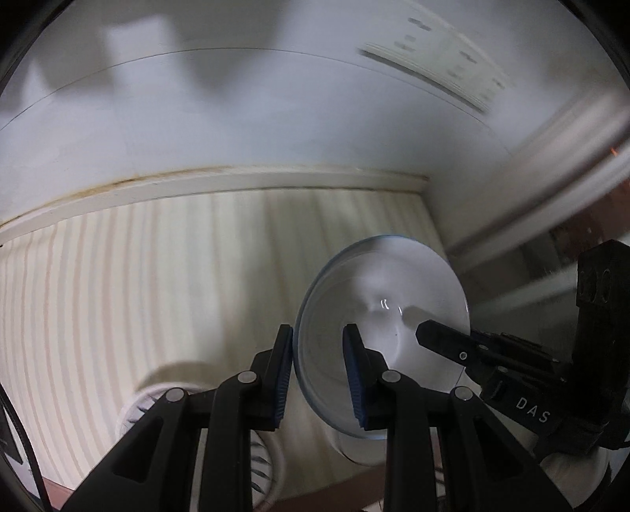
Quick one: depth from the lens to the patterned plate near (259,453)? about 22.1 cm
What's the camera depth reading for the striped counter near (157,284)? about 28.0 cm
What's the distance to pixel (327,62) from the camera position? about 20.7 cm
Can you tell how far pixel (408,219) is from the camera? about 46.4 cm
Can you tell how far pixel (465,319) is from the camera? about 13.9 cm
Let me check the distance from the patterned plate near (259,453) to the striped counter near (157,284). about 25.6 cm
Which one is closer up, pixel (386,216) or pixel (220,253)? pixel (220,253)
